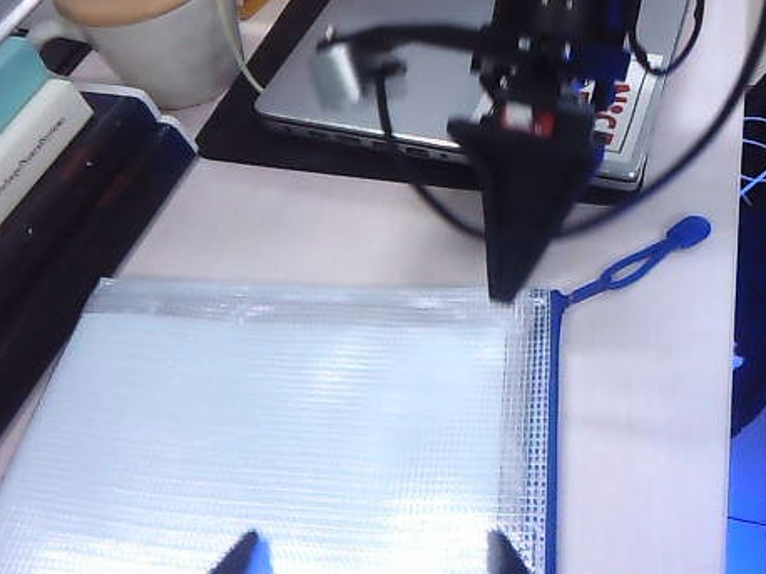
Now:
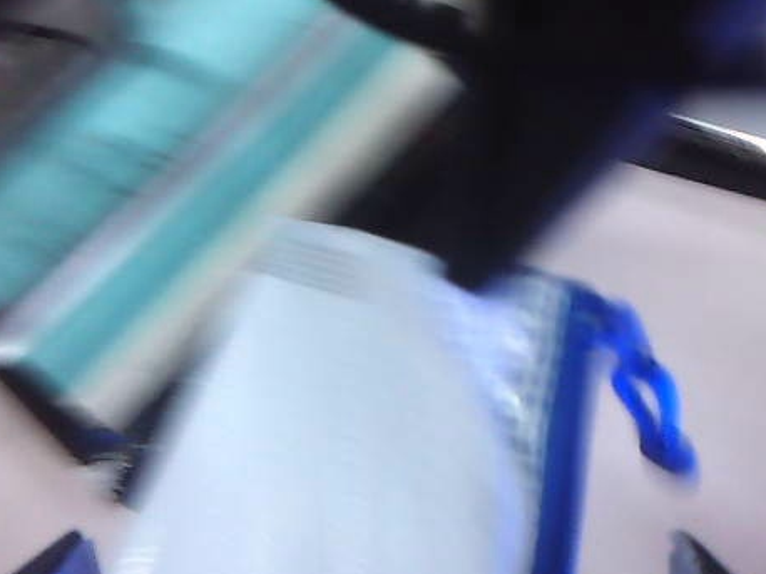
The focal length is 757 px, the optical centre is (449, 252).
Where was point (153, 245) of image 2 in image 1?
out of view
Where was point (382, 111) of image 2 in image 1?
[30, 144]
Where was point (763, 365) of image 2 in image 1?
[426, 311]
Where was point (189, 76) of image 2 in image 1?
out of view
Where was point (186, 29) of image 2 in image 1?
out of view
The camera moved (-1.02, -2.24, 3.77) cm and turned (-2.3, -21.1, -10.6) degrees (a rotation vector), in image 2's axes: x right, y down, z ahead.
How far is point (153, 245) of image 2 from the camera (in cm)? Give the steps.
Match in image 1: out of view, so can't triangulate
Estimated depth ≈ 32.9 cm
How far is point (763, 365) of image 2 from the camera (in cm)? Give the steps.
Match in image 1: (426, 311)
Lens distortion: small
With the camera's turn undone = (426, 311) rotated by (2.3, 21.1, 10.6) degrees = (704, 304)
Parallax in y = 304 - 365 = -61 px
Pixels from centre = 304 - 252 = 52 px
Depth = (focal length · move down - pixels from centre · move ahead) / parallax = (757 · (-2.24) - 52 · 3.77) / (-61) = (-1695.68 - 196.04) / (-61) = -1891.72 / (-61) = 31.0 cm
